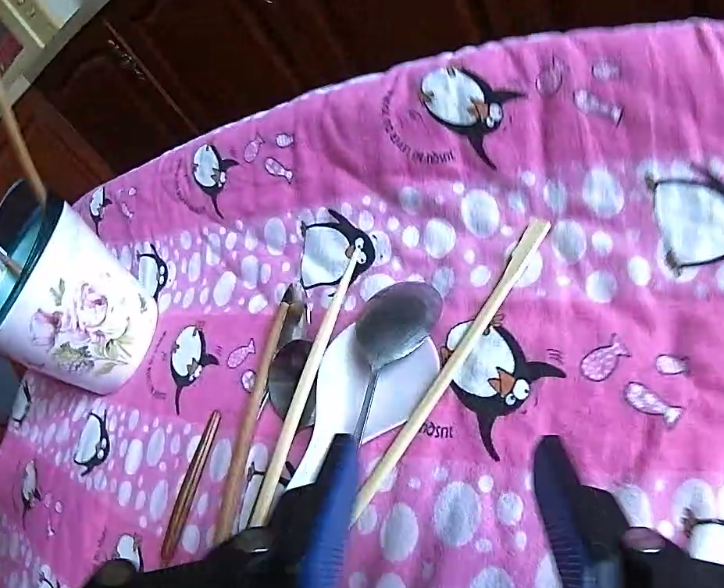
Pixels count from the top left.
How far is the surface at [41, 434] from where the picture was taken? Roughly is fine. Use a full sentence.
Measured from the camera, the surface at [41, 434] is 36 centimetres away.
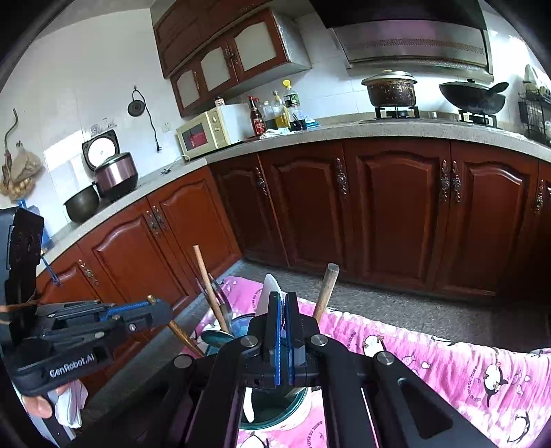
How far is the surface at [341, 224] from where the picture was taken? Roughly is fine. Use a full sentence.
Measured from the camera, the surface at [341, 224] is 91 centimetres away.
